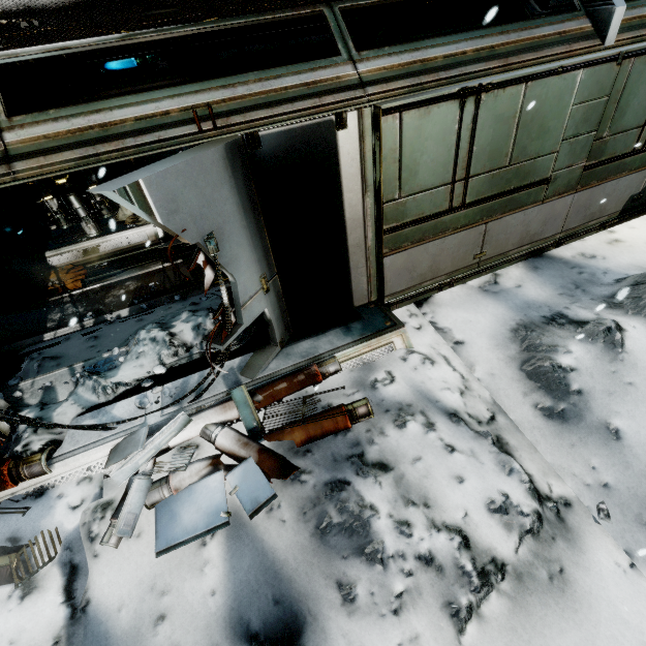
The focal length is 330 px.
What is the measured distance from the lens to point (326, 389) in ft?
14.6

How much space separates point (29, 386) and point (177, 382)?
237 cm

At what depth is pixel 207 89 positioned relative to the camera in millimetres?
3414

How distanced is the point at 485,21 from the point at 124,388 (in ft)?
45.6

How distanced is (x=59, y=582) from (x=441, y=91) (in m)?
6.44

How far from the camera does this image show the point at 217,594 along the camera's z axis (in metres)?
3.04

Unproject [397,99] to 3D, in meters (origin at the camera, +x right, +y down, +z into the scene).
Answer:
(0.83, -2.49, 3.67)

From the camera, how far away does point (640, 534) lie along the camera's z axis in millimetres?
3303

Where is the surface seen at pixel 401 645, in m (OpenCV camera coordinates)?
(0.59, 2.42, 2.50)

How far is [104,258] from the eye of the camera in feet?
29.6

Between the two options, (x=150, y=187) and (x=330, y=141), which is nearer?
(x=150, y=187)

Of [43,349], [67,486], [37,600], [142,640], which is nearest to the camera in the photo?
[142,640]

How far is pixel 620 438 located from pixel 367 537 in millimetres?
3131

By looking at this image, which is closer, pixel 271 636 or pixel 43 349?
pixel 271 636

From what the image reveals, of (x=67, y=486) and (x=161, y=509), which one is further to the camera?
(x=67, y=486)

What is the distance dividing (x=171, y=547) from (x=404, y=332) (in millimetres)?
3719

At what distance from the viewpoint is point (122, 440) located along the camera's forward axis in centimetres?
401

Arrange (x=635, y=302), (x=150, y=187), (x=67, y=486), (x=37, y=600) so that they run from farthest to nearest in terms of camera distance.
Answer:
(x=635, y=302)
(x=67, y=486)
(x=37, y=600)
(x=150, y=187)

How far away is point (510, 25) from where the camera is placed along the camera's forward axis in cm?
422

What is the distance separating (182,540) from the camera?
3.24 meters

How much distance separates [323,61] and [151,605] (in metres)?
5.79

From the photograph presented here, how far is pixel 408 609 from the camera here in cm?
261

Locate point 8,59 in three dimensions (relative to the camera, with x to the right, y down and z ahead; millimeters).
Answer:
(-2979, -2501, 3121)
